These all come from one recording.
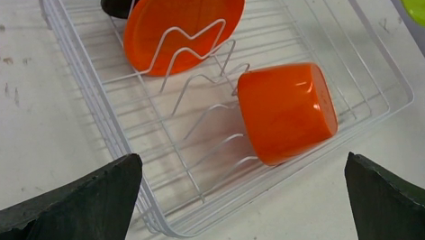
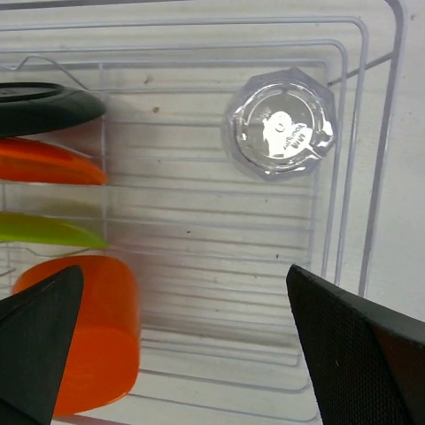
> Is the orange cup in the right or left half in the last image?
left
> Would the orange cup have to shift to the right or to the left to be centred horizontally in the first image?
left
